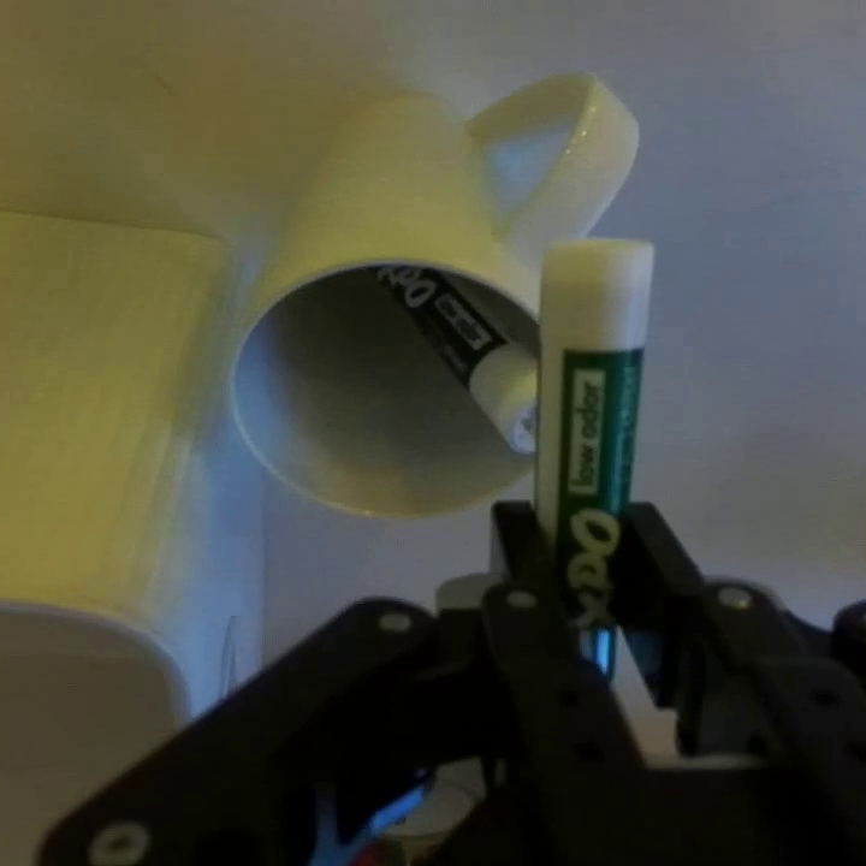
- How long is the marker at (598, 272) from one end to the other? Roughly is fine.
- 64 millimetres
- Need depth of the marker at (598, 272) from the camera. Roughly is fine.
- 144 millimetres
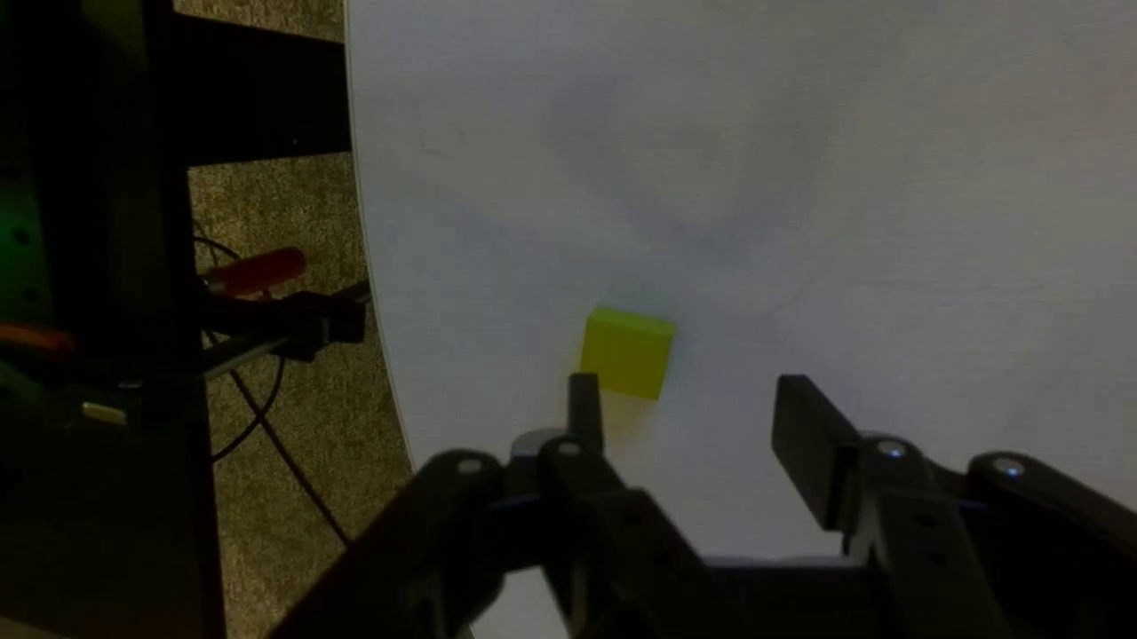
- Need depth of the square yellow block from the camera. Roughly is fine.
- 247 millimetres
